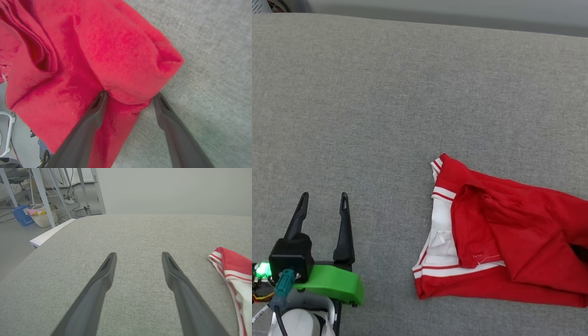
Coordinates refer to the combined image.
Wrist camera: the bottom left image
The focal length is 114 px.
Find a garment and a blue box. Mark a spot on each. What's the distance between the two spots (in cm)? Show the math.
Garment: pixel (242, 273), depth ~ 16.5 cm
Blue box: pixel (21, 214), depth ~ 121.4 cm
Offset across the image ~ 148.7 cm
Depth offset = 121.4 - 16.5 = 104.9 cm
Straight-line distance = sqrt(offset across the image**2 + depth offset**2) = sqrt(148.7**2 + 104.9**2) = 182.0 cm
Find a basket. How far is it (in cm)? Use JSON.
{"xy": [42, 213], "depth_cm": 115.1}
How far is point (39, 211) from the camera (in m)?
1.158
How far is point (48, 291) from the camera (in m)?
0.193
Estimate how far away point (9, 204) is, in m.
2.021
